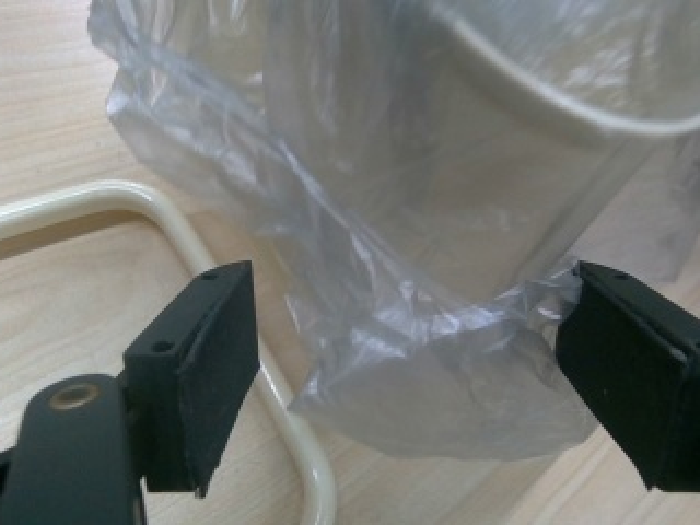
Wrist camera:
Going straight from the surface at (40,451) to the surface at (95,318) covers 13 centimeters.
Of the surface at (3,403) and the surface at (127,469), the lower depth value goes to the surface at (127,469).
From the lens, the surface at (40,451) is about 5 centimeters away.
The surface at (123,403) lies at roughly 6 centimeters from the camera.
The distance from the camera to the surface at (95,318) is 17 centimeters.
The z-distance from the camera to the surface at (141,272) is 19 centimeters.
The depth of the surface at (154,191) is 19 centimeters.
As the crow flies, the surface at (3,403) to the surface at (141,272) is 6 centimeters.
